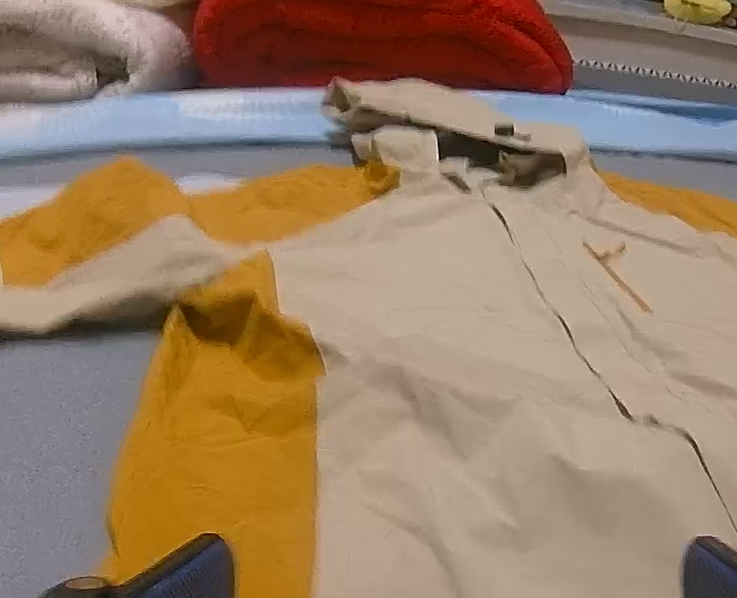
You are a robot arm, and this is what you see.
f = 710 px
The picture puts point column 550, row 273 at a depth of 22.8 in.
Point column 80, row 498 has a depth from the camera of 14.2 in.
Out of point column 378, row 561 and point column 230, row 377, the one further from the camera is point column 230, row 377.
